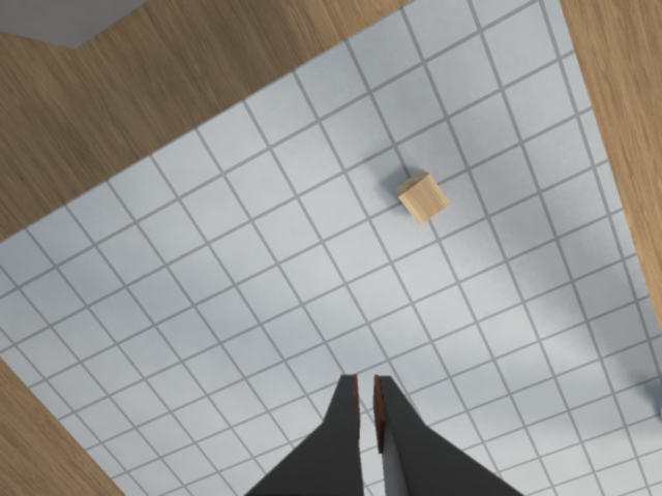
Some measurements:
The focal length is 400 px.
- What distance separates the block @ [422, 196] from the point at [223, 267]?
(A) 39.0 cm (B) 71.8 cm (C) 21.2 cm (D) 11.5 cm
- (C)
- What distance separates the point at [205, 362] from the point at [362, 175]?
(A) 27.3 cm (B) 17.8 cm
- (A)
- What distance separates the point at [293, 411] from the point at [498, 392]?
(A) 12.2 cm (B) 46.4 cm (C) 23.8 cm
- (C)
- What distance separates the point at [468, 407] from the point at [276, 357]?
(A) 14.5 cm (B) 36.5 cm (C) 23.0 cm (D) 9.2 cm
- (C)
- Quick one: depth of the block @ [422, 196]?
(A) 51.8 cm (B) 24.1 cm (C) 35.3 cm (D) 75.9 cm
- (C)
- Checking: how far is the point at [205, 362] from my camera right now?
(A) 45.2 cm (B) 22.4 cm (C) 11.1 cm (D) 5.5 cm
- (A)
